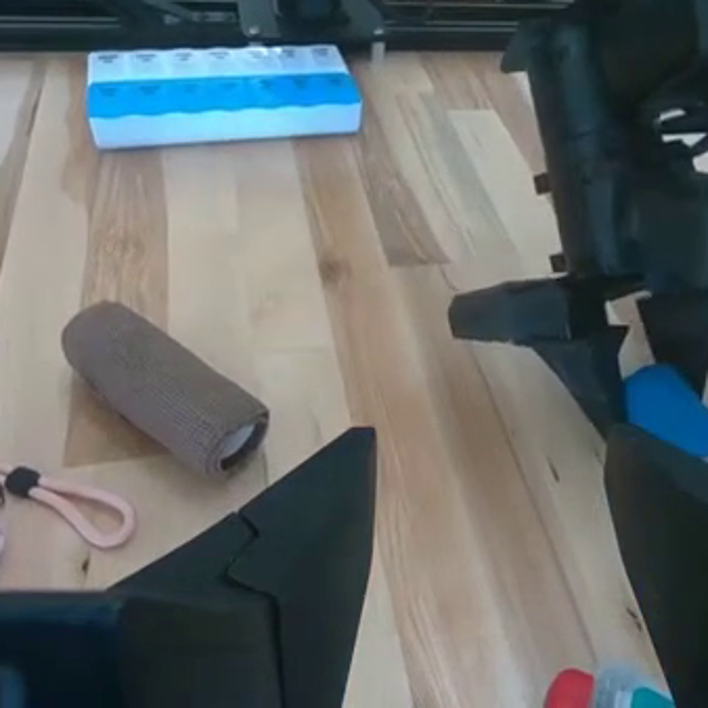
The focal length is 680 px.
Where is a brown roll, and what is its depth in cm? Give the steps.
Position in the image: (147, 375)
Endpoints: (71, 323), (250, 451)
Apparent size = √((250 − 71)² + (451 − 323)²) = 220 px
Actual size ≈ 10.6 cm
Depth = focal length × actual size ÷ apparent size = 680 × 10.6 ÷ 220 = 32.8 cm
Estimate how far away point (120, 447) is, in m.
0.32
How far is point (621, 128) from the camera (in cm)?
28.0
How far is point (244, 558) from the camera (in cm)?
6.4
